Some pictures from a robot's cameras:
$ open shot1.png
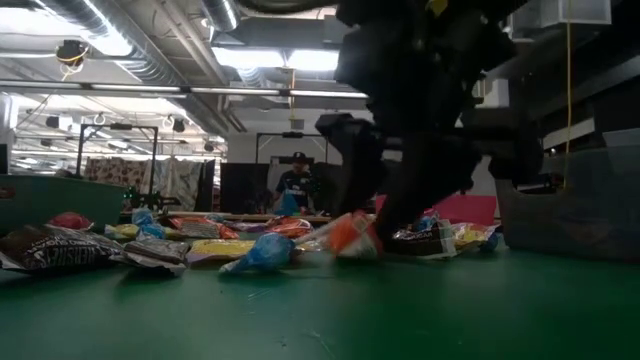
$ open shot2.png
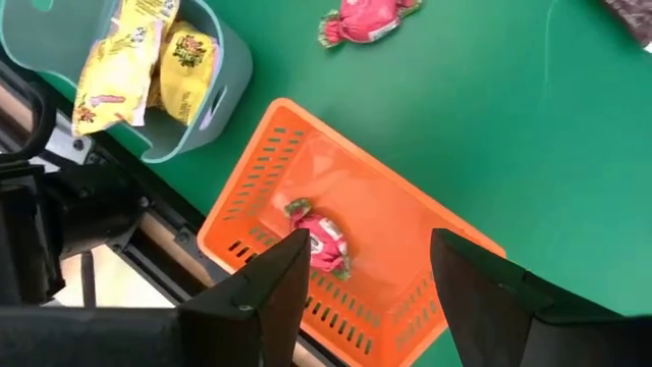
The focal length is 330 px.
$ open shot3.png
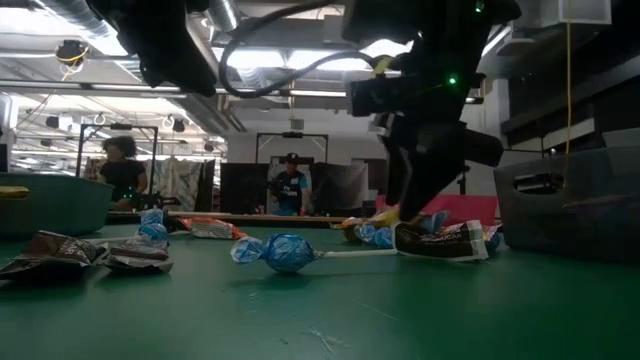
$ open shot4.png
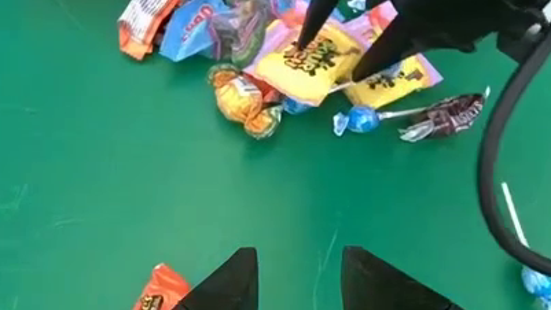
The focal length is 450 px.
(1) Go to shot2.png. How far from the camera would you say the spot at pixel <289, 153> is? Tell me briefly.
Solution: It's about 237 mm away.
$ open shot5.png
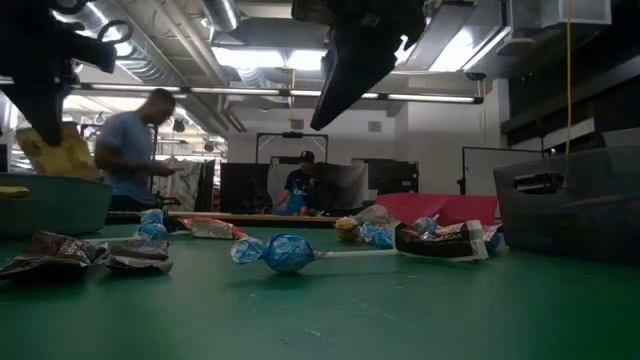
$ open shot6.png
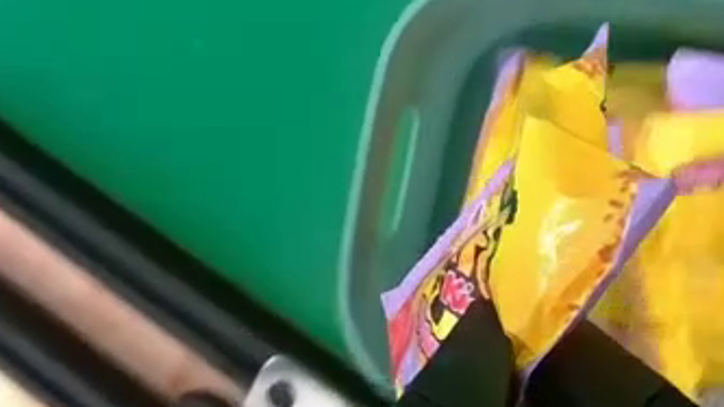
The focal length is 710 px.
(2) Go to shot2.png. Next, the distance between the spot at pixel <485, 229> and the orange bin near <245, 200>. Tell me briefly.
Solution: 169 mm or so.
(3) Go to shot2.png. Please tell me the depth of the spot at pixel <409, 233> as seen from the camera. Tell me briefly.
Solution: That's 239 mm.
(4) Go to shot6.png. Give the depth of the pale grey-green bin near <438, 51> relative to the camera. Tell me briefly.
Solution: Roughly 173 mm.
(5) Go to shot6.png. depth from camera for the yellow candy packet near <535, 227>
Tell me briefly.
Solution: Maybe 89 mm.
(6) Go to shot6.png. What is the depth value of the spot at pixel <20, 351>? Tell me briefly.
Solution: Around 264 mm.
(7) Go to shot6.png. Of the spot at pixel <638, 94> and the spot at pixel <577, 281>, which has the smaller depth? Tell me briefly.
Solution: the spot at pixel <577, 281>
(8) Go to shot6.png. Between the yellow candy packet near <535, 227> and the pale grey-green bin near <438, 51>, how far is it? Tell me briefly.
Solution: They're about 93 mm apart.
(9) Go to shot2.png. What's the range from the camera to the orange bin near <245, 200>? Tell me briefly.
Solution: Somewhere near 234 mm.
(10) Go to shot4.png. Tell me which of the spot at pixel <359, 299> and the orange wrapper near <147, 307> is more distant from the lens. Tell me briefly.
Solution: The orange wrapper near <147, 307>.
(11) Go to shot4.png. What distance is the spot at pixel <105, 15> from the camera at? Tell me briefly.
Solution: 362 mm from the camera.
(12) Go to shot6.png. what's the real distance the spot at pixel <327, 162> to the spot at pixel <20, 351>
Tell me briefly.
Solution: The distance is about 134 mm.
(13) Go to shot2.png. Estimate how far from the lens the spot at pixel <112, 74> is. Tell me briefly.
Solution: Depth: 222 mm.
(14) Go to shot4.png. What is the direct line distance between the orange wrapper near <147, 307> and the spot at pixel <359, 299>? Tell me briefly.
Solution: The distance is about 177 mm.
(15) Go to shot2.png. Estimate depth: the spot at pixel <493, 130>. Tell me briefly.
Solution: Roughly 214 mm from the viewpoint.
